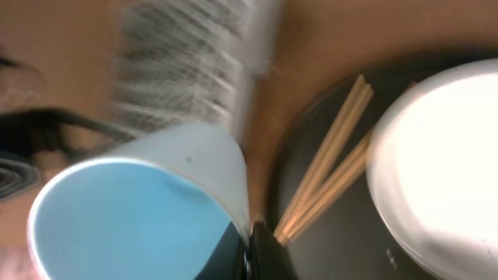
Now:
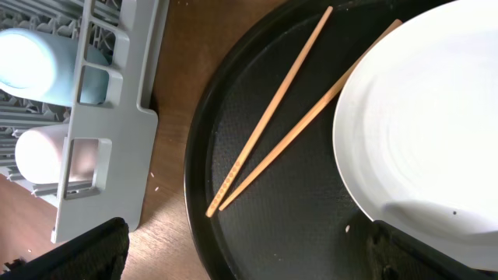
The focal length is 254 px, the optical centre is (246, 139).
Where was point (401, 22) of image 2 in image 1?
[427, 90]
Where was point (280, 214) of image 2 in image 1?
[337, 242]
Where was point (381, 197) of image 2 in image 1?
[421, 232]
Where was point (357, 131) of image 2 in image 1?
[396, 176]
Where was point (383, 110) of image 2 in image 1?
[417, 159]
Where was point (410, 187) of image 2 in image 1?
[447, 225]
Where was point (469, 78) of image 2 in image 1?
[491, 133]
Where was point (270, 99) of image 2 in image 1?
[327, 150]
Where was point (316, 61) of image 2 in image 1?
[362, 121]
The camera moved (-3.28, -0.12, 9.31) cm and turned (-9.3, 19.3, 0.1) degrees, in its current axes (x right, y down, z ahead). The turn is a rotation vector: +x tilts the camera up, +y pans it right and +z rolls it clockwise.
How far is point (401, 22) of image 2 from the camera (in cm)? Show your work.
In image 1: (427, 90)
Lens distortion: small
Without the rotation = (427, 90) rotated by (9.3, -19.3, -0.1) degrees = (324, 56)
Parallax in x = 324 - 401 = -77 px
Pixels from centre = 324 - 246 = 78 px
Depth = (focal length * move right - pixels from centre * move ahead) / parallax = (254 * (-3.28) - 78 * 9.31) / (-77) = (-833.12 - 726.18) / (-77) = -1559.3 / (-77) = 20.3 cm
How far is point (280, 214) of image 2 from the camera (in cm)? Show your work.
In image 1: (337, 242)
Lens distortion: small
Without the rotation = (337, 242) rotated by (9.3, -19.3, -0.1) degrees = (246, 192)
Parallax in x = 246 - 280 = -34 px
Pixels from centre = 246 - 246 = 0 px
Depth = (focal length * move right - pixels from centre * move ahead) / parallax = (254 * (-3.28) - 0 * 9.31) / (-34) = (-833.12 - 0) / (-34) = -833.12 / (-34) = 24.5 cm
